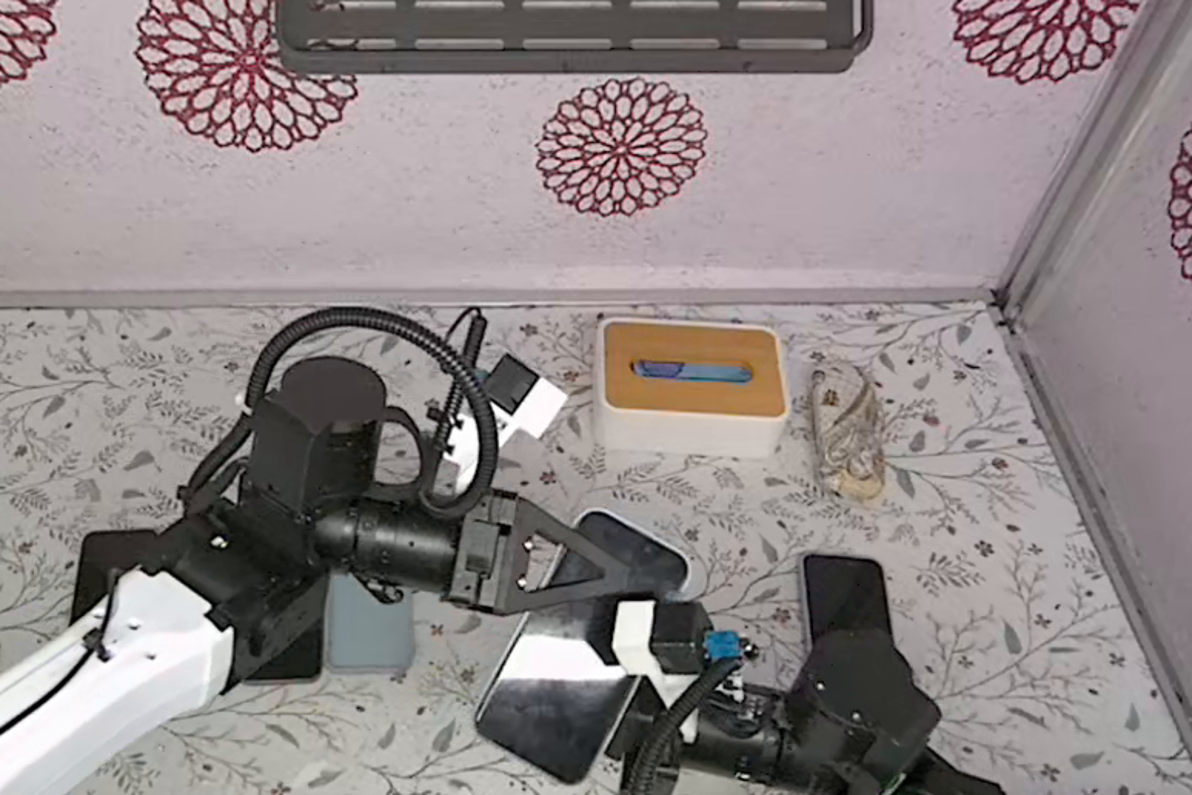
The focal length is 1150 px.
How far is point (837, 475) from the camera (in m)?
1.06
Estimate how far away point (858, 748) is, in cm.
60.6
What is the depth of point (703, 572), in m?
1.03
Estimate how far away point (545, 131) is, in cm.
113.4
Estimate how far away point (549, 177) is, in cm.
117.6
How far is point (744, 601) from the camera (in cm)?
100.8
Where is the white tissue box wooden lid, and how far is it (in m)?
(662, 387), 1.104 m
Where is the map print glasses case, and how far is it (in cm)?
(844, 410), 110.4 cm
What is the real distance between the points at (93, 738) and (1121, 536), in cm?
101.7
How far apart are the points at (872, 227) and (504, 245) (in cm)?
39.4
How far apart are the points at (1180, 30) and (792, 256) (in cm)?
40.0
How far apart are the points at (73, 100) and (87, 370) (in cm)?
26.8
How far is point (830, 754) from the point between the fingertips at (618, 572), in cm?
14.8
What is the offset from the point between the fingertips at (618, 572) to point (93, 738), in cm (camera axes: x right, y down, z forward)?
-26.0, 5.3, -15.2
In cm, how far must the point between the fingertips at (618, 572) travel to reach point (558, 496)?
42.0
